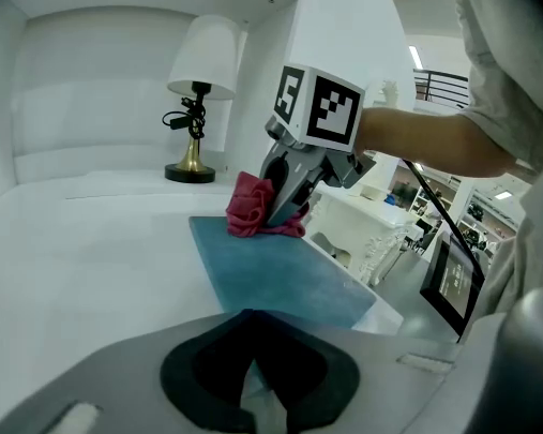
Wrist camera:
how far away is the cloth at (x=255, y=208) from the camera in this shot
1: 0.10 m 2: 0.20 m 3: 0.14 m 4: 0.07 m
2
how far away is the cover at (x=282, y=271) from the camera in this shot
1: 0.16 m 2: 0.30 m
1
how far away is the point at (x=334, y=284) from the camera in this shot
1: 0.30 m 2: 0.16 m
2
